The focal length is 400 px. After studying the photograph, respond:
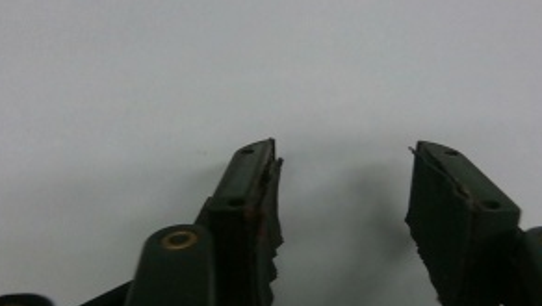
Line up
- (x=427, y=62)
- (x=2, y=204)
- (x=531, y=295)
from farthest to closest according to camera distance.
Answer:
(x=427, y=62) > (x=2, y=204) > (x=531, y=295)

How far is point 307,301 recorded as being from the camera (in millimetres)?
128

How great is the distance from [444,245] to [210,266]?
0.049 metres

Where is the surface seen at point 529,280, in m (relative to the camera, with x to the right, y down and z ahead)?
(0.043, 0.021, 0.062)

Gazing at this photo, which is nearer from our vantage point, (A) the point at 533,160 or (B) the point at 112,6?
(A) the point at 533,160

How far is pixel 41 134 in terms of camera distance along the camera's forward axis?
0.156 m

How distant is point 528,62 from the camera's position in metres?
0.172

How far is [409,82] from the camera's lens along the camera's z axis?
0.548 feet

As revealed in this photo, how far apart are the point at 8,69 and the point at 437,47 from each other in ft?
0.589

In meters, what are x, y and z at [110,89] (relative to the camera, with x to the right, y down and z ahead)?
(-0.063, -0.025, 0.165)

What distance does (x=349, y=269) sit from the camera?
0.133m

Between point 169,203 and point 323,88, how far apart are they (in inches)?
2.97

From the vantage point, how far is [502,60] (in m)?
0.173

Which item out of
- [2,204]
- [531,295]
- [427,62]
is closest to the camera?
[531,295]

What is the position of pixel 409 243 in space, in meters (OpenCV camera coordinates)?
(0.048, 0.032, 0.136)

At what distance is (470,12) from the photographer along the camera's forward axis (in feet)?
0.612

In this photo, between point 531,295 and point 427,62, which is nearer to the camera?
point 531,295

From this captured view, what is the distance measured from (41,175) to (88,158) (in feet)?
0.053

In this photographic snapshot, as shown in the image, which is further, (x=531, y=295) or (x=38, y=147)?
(x=38, y=147)

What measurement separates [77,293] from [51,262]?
14 millimetres

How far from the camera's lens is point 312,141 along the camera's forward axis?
0.507 ft

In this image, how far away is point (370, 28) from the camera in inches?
7.12
